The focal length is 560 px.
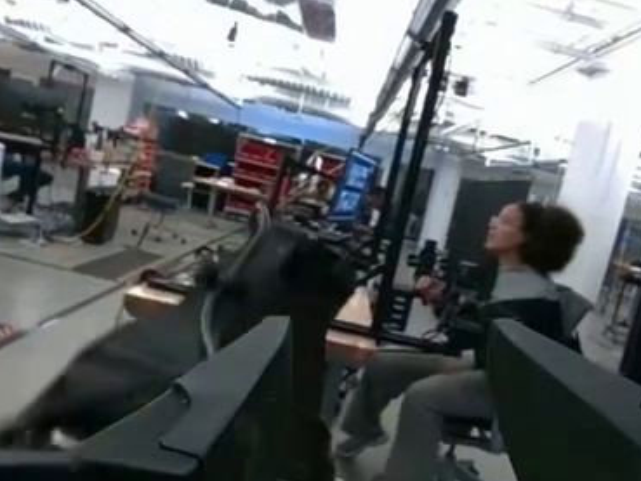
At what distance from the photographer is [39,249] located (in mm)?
5139

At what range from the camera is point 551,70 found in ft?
15.966

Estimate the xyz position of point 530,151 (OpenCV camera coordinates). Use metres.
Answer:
(1.945, -0.817, 5.101)

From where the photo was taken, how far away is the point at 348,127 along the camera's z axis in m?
5.514

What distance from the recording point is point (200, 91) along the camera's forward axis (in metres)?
5.536

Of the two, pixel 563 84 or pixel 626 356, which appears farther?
pixel 563 84

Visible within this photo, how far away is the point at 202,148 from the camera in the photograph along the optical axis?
5618mm

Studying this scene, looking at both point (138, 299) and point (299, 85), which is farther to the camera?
point (299, 85)

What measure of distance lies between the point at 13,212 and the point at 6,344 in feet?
8.733

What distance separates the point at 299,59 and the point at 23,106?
2.620 m

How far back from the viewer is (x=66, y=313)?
3.745 m

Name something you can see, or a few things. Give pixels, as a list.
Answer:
- seated person (532, 292)

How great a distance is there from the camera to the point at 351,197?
126.52 inches

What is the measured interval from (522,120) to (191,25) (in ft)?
10.574

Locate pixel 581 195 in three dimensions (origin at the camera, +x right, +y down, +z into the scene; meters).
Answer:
(2.213, -0.382, 4.651)

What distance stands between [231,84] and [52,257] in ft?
7.406

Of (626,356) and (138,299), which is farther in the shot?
(138,299)

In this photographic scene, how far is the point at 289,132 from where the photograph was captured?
5.556 m
